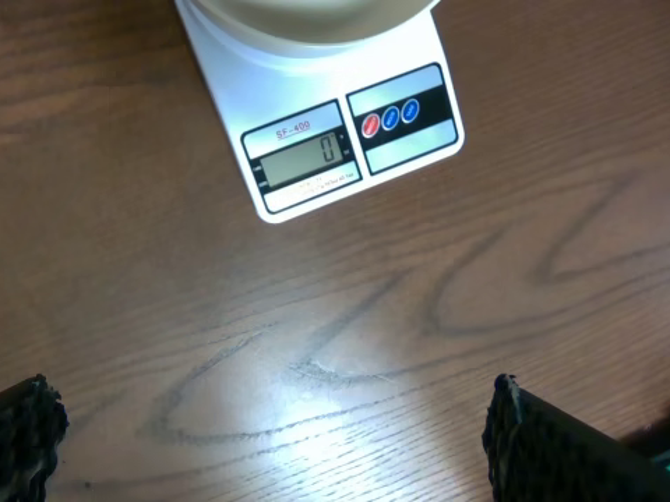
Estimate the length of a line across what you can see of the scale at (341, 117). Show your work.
Physical span ≈ 15.3 cm
Opposite edges: (220, 115), (438, 32)
Span in the image = √((438 - 220)² + (115 - 32)²) = 233 px
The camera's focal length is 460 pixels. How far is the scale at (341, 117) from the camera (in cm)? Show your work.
Depth = focal length × physical span / span in the image = 460 × 15.3 / 233 = 30.2 cm
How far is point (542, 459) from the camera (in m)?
0.080
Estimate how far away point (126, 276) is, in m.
0.301
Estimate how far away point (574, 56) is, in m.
0.329
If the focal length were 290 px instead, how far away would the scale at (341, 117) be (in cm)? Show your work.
Depth = focal length × physical span / span in the image = 290 × 15.3 / 233 = 19.0 cm
